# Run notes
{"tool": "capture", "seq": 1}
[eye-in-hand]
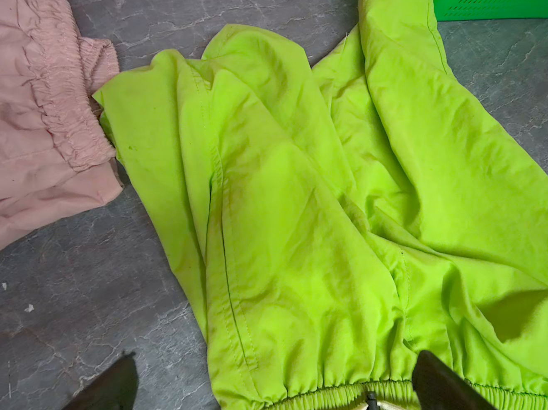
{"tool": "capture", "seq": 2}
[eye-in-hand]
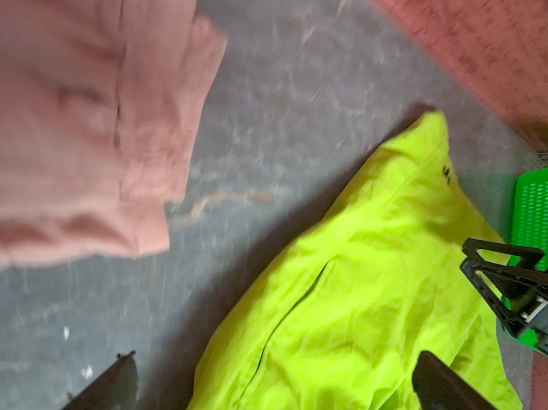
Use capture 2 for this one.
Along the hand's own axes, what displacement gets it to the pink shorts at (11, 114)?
Left by 15 centimetres / up by 6 centimetres / forward by 11 centimetres
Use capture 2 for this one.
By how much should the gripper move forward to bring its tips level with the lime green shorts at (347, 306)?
17 centimetres
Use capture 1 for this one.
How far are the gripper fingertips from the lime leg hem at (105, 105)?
26 centimetres
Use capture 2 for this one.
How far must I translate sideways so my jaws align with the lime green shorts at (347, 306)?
Right by 8 centimetres
